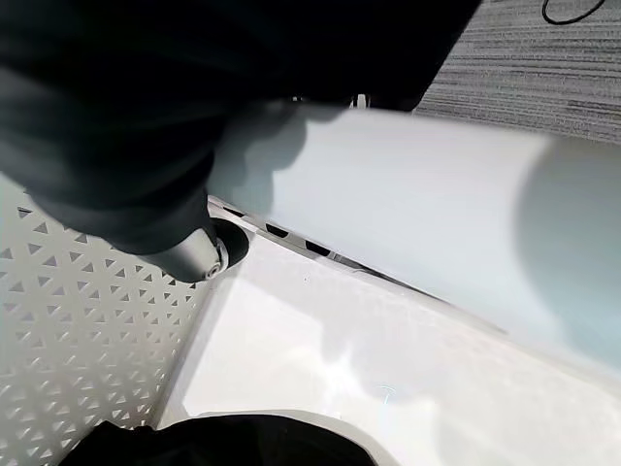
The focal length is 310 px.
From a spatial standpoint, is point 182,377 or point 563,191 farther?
point 182,377

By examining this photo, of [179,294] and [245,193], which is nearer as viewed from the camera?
[245,193]

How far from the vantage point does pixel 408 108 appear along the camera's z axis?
3.45 inches

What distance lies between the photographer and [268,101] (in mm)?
69

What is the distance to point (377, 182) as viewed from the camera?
61 mm

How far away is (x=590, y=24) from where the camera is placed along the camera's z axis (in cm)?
57.8

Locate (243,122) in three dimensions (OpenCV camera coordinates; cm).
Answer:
(-1.2, -2.9, 7.2)

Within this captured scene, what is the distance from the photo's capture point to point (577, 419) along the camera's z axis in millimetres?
140

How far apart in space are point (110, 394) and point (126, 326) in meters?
0.063

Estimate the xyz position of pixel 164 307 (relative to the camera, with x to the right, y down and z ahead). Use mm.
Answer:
(-105, 47, 246)

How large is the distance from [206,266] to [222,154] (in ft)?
0.123

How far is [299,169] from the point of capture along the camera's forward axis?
6.7 cm

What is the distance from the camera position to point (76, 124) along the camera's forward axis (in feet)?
0.153

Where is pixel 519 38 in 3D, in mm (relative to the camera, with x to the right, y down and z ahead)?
(489, -459, 664)

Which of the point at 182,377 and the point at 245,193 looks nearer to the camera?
the point at 245,193

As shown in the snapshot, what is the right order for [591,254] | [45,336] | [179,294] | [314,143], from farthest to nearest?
[179,294], [45,336], [314,143], [591,254]

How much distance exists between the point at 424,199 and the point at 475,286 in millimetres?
18

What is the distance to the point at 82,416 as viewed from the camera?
0.227 m

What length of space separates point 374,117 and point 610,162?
0.123 ft

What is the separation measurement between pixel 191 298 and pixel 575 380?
9.82 inches

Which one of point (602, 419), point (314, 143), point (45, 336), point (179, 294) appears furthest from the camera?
point (179, 294)

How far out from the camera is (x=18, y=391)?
0.590 ft
